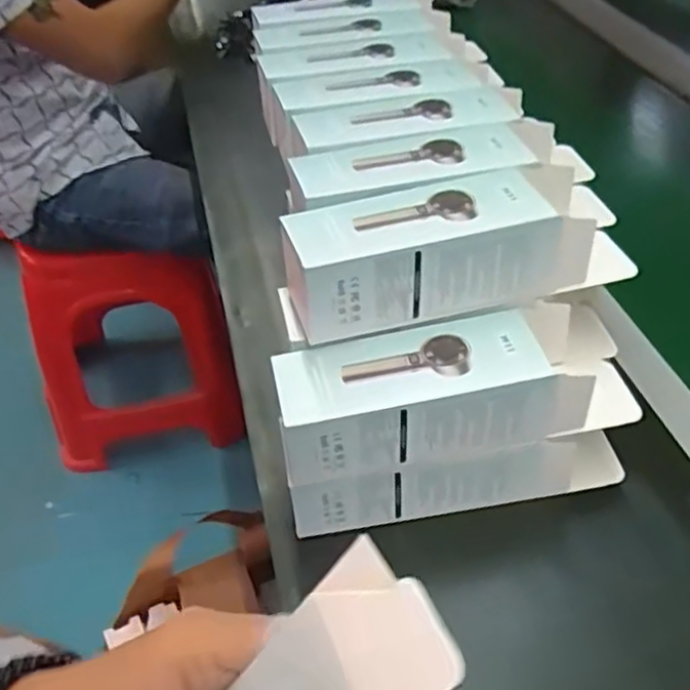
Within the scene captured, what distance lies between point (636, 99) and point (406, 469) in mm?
1325

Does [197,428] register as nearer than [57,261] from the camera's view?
No

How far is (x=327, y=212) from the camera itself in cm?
42.7

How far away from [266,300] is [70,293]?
702 mm

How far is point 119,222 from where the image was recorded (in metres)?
1.07

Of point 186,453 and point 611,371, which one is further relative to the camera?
point 186,453

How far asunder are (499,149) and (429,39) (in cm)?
20.5

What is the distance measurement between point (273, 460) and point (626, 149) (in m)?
1.31

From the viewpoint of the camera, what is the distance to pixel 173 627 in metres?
0.23

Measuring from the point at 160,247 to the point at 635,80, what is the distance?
39.41 inches

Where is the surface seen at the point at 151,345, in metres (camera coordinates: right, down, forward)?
(-0.459, 0.000, 1.660)

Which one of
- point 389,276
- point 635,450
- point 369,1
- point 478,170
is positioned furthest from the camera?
point 369,1

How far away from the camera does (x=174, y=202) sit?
43.12 inches

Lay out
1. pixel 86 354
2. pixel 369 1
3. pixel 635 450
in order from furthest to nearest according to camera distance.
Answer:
pixel 86 354 > pixel 369 1 > pixel 635 450

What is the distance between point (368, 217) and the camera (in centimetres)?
42.1

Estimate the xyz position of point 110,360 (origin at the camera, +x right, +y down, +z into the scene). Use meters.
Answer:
(-0.552, 0.036, 1.650)

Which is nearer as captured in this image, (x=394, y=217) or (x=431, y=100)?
(x=394, y=217)

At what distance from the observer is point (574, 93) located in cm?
141.5

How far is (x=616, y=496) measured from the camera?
486 millimetres

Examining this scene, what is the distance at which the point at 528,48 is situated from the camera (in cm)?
130.0

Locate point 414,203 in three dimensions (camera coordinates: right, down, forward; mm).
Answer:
(43, -87, 429)

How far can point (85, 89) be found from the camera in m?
1.09

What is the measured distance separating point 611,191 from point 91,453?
4.081 feet
